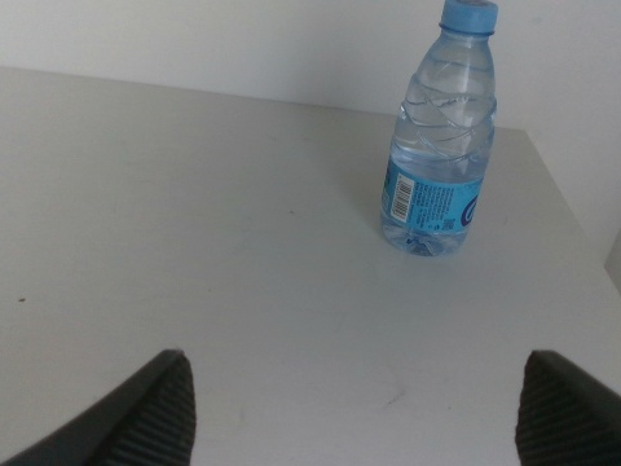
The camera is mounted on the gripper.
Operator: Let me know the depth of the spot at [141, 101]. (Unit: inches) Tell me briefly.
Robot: Along the camera's viewing axis, the spot at [141, 101] is 23.6 inches out.
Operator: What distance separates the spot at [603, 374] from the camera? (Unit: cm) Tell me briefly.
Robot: The distance between the lens and the spot at [603, 374] is 33.4 centimeters.
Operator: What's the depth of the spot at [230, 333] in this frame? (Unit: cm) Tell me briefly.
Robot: Seen from the camera, the spot at [230, 333] lies at a depth of 33.9 centimeters.
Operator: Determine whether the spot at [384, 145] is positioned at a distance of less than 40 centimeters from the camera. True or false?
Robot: False
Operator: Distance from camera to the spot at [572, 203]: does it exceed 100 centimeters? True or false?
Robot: False
